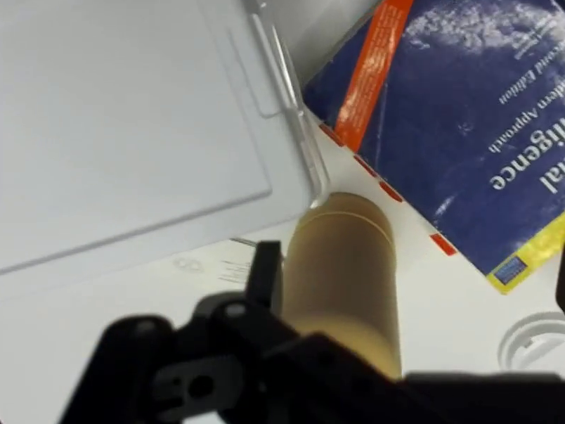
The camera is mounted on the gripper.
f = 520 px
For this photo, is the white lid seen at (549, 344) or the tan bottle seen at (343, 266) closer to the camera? Going with the tan bottle.
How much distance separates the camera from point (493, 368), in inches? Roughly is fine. Point (493, 368) sits about 20 in away.
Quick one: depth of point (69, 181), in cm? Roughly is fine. 37 cm, roughly.
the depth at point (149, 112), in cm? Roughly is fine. Looks like 34 cm.
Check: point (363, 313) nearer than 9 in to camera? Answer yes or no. No.
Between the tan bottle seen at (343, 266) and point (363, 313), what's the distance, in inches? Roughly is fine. Close to 2 in.
